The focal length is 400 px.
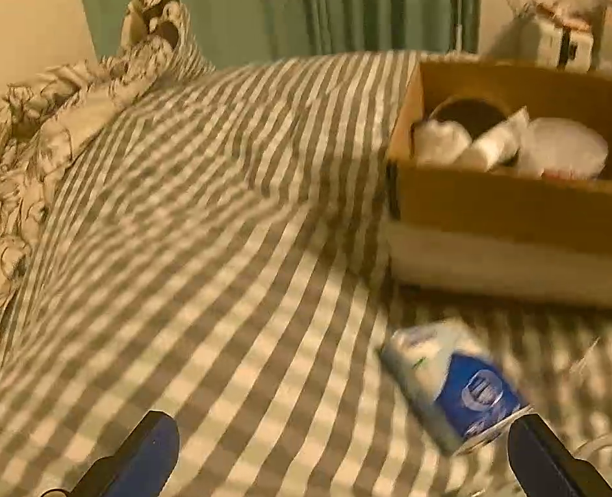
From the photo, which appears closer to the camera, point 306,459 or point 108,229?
point 306,459

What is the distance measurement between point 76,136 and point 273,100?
250 mm

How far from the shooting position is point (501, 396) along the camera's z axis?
0.593 ft

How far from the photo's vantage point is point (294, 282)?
0.751 feet

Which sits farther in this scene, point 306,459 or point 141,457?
point 306,459

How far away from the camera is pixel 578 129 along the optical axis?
22.9 cm

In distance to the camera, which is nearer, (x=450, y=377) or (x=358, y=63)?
(x=450, y=377)

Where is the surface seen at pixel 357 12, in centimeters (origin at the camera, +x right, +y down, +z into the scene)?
(25.7, -136.1, 199.1)

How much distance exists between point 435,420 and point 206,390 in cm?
11.2

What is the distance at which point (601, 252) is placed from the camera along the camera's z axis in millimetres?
182

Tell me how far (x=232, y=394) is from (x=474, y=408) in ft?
0.39

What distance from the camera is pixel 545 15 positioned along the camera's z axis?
143.2 cm

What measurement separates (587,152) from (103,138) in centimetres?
45.7

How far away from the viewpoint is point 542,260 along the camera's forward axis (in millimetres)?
202

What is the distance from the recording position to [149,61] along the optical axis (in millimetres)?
438

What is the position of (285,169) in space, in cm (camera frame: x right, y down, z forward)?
(-2.1, -8.0, 39.6)

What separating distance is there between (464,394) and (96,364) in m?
0.17

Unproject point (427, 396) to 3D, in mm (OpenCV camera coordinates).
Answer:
(61, 74, 185)

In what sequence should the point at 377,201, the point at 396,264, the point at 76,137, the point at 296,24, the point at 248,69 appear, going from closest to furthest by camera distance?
the point at 396,264 → the point at 377,201 → the point at 76,137 → the point at 248,69 → the point at 296,24

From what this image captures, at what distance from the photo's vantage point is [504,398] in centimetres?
18.1

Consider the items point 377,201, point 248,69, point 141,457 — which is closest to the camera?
point 141,457

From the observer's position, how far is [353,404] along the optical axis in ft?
0.57

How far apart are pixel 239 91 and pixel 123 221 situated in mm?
316
